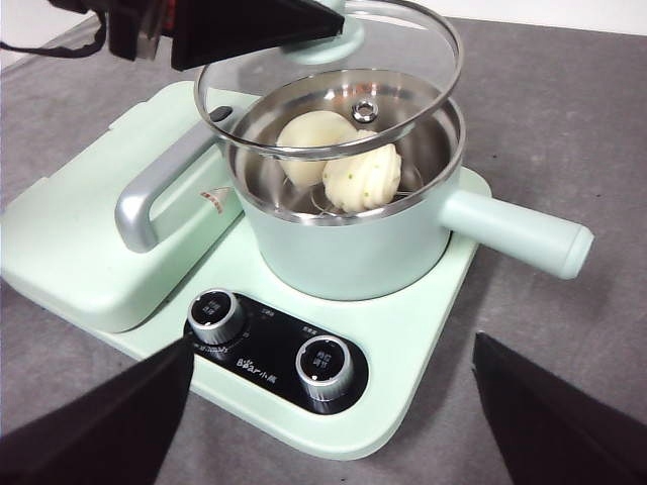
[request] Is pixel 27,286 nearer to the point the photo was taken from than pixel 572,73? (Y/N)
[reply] Y.
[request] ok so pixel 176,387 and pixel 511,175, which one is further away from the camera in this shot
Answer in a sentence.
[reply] Of pixel 176,387 and pixel 511,175, the more remote from the camera is pixel 511,175.
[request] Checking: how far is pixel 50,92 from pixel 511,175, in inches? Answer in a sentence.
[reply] The segment joining pixel 50,92 and pixel 511,175 has a length of 26 inches.
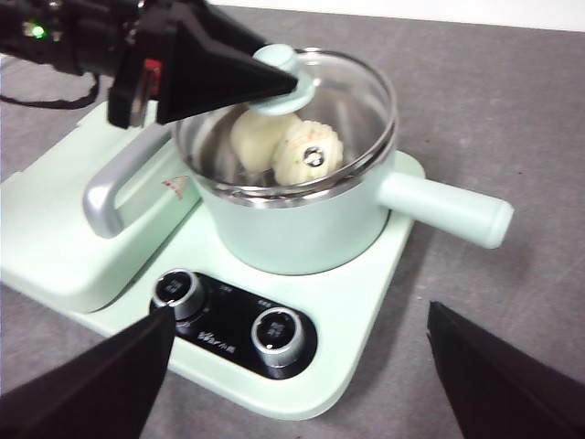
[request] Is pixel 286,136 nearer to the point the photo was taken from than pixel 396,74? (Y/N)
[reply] Y.
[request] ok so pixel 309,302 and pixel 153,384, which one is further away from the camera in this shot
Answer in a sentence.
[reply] Of pixel 309,302 and pixel 153,384, the more remote from the camera is pixel 309,302.
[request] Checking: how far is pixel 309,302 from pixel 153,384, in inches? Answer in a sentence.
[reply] The segment joining pixel 309,302 and pixel 153,384 has a length of 8 inches.
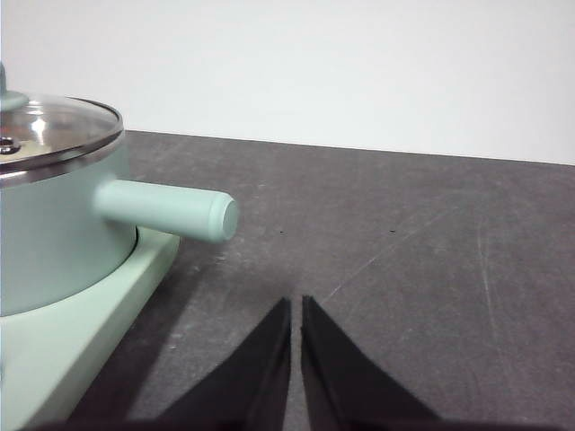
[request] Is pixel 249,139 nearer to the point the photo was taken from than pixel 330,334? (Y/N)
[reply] N.
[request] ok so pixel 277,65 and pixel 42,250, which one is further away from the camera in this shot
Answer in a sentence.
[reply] Of pixel 277,65 and pixel 42,250, the more remote from the camera is pixel 277,65.
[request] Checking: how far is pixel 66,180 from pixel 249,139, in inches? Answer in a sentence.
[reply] The segment joining pixel 66,180 and pixel 249,139 has a length of 21 inches.
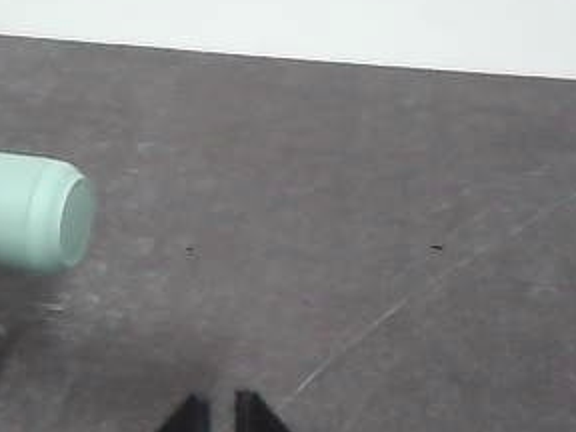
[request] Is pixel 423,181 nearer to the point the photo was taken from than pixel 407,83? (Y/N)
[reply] Y.
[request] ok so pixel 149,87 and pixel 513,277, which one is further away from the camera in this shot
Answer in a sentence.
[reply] Of pixel 149,87 and pixel 513,277, the more remote from the camera is pixel 149,87.
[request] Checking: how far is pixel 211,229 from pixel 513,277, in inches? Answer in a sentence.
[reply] The segment joining pixel 211,229 and pixel 513,277 has a length of 6 inches.
